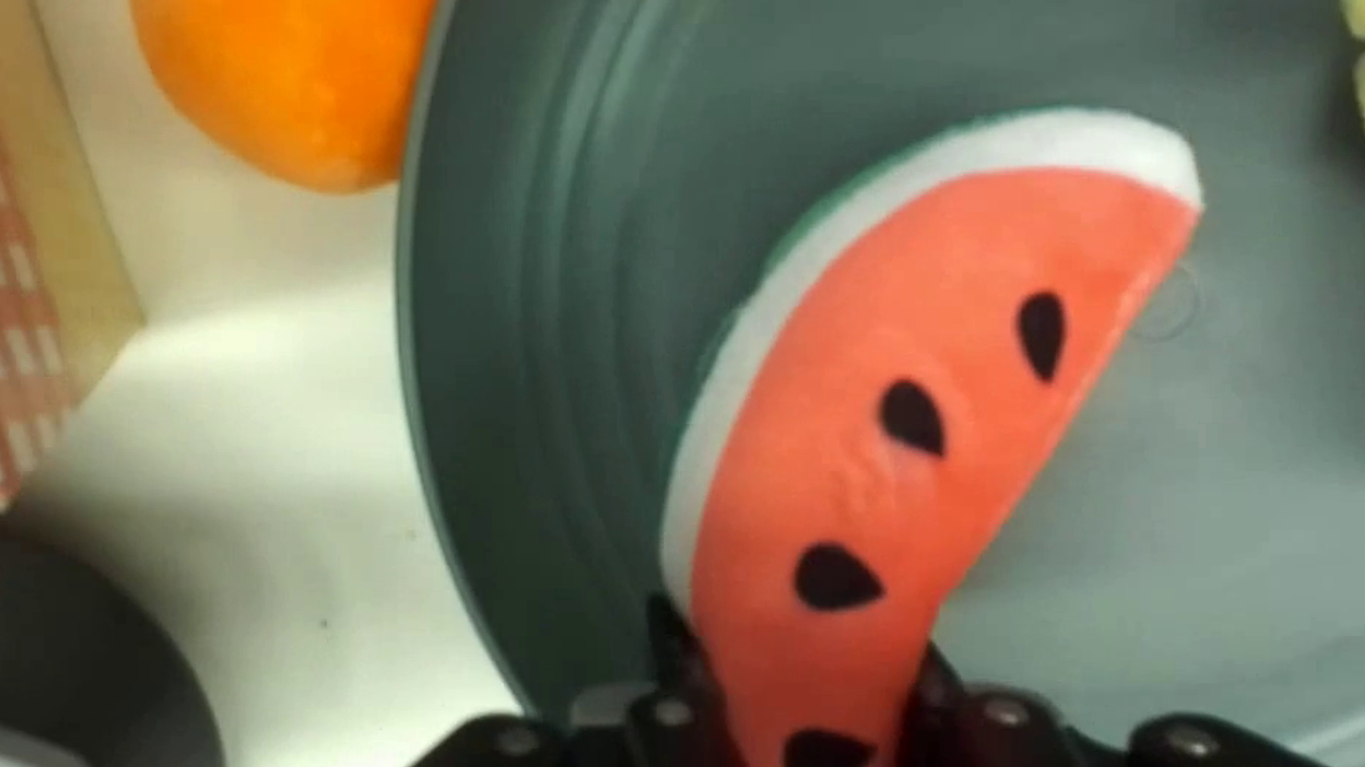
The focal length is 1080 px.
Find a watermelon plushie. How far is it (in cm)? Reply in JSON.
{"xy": [885, 426], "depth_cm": 13.4}
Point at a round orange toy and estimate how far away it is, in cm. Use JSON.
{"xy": [292, 87], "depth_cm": 15.5}
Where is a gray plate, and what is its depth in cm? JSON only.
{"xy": [1270, 546], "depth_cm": 19.9}
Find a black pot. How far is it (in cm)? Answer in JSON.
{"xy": [105, 663], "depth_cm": 19.0}
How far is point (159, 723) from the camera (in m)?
0.196
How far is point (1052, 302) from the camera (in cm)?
13.3
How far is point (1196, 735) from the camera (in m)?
0.119
